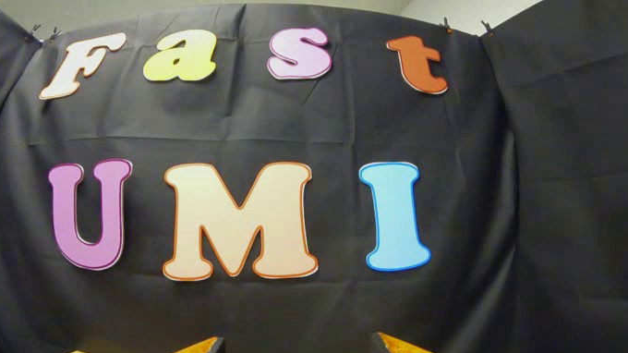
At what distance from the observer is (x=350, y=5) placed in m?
1.856

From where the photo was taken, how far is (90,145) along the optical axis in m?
0.624

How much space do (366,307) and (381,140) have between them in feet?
1.591

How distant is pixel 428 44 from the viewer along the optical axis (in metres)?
0.905

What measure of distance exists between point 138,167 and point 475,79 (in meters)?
1.090

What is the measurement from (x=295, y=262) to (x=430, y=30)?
102.8 cm

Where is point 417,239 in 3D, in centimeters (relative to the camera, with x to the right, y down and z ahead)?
(26.8, 17.8, 70.7)

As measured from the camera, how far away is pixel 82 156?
0.611m

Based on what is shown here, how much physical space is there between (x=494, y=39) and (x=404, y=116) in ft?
2.116

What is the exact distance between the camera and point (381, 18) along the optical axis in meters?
0.905

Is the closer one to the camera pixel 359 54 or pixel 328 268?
pixel 328 268

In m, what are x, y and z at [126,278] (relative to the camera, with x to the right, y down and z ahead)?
(-0.441, 0.262, 0.556)

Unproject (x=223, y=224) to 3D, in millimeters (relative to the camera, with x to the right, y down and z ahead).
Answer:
(-204, 119, 633)

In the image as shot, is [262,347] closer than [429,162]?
Yes

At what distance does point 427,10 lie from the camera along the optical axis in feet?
5.134

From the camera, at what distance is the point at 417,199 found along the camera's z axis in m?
0.741

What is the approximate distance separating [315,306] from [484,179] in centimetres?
63.0

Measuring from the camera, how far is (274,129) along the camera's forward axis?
2.391ft

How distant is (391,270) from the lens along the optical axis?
0.676 m

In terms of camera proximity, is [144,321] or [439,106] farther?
[439,106]

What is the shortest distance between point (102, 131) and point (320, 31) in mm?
723
